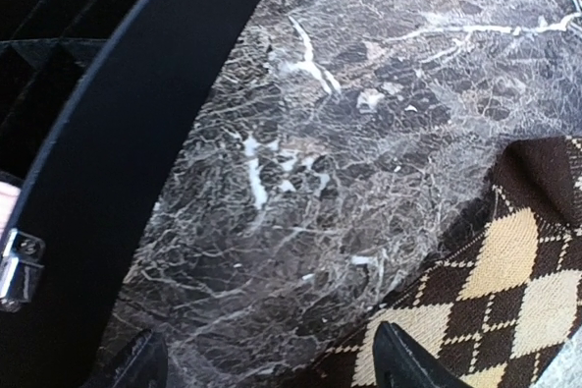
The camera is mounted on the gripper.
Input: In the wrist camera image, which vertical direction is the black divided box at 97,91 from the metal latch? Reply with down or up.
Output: up
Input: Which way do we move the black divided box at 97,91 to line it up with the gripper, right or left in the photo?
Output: right
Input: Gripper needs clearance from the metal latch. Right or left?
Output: right
